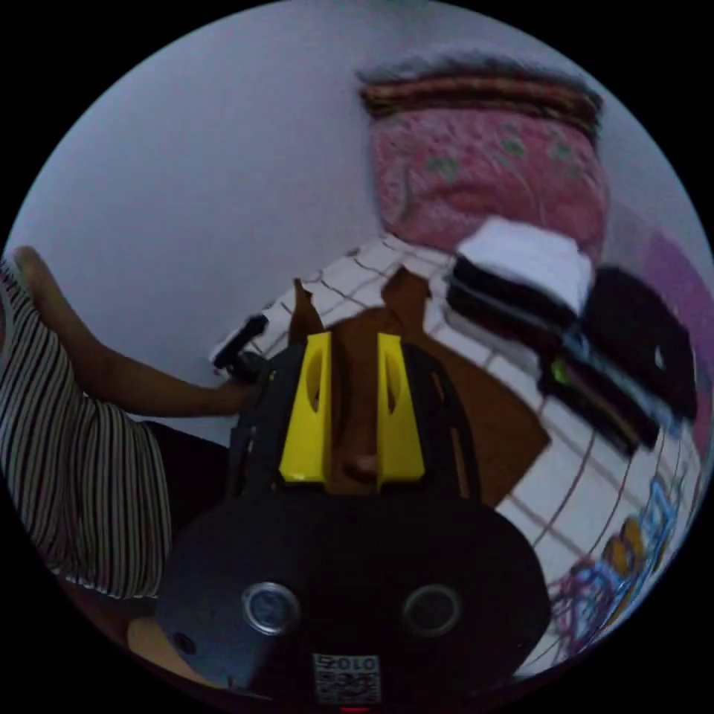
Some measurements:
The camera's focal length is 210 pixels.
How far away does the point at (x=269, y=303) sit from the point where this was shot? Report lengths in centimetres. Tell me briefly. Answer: From the viewpoint of this photo, the point at (x=269, y=303) is 90.7 cm away.
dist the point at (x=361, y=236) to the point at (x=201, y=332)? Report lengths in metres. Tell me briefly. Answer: The distance of the point at (x=361, y=236) from the point at (x=201, y=332) is about 0.950 m.
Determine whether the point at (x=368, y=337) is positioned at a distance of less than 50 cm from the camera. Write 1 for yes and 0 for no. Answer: 0
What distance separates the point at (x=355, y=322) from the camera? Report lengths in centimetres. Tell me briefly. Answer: From the lens, the point at (x=355, y=322) is about 73.5 cm away.
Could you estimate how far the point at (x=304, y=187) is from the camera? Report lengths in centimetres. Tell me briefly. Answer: The point at (x=304, y=187) sits 68.5 cm from the camera.
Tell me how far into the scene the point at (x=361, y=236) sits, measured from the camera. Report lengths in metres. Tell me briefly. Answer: The camera is separated from the point at (x=361, y=236) by 1.022 m.
